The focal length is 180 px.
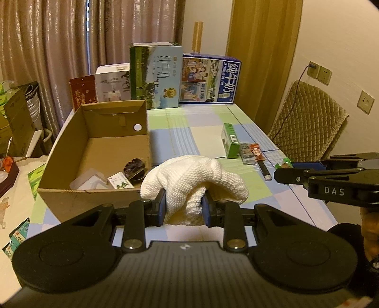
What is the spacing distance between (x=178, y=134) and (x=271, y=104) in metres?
0.807

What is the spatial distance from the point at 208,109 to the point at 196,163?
2.208 ft

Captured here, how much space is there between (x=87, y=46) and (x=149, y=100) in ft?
3.423

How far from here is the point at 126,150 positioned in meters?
0.515

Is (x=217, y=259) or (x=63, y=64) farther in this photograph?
(x=63, y=64)

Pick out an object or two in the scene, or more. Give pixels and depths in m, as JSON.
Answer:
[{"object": "small card", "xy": [119, 182], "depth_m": 0.387}, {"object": "white knitted cloth", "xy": [191, 180], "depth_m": 0.133}, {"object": "open cardboard box", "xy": [71, 133], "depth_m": 0.401}, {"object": "padded chair", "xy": [308, 123], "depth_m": 0.813}]

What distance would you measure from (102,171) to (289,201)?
1.691ft

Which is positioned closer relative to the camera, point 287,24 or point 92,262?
point 92,262

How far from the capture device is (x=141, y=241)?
0.063 meters

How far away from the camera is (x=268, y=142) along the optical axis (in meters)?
0.624

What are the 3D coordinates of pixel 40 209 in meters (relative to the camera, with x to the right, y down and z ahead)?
(-0.360, 0.148, 0.310)

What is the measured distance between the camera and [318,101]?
73.1 centimetres

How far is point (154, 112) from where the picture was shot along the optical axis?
0.717 m

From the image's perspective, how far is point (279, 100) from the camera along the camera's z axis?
1.068 m

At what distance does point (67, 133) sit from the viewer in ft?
1.221

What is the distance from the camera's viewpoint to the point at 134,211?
0.088 meters

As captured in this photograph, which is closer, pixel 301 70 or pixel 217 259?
pixel 217 259

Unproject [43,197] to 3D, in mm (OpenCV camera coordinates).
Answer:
(-250, 84, 228)
